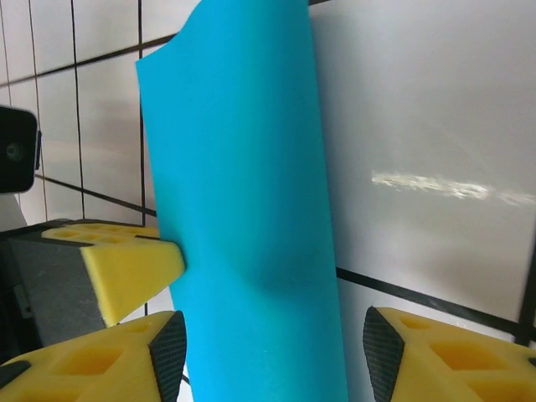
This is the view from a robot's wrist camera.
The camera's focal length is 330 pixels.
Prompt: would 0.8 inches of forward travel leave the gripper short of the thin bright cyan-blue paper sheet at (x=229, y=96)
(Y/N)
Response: Y.

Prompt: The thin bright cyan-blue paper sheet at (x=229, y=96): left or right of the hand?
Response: Left.

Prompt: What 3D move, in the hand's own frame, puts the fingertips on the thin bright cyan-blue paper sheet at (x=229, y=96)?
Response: 0.6 inches left / 2.2 inches up / 1.8 inches forward.

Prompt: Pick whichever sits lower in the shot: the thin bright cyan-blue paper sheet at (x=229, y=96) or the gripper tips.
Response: The gripper tips.

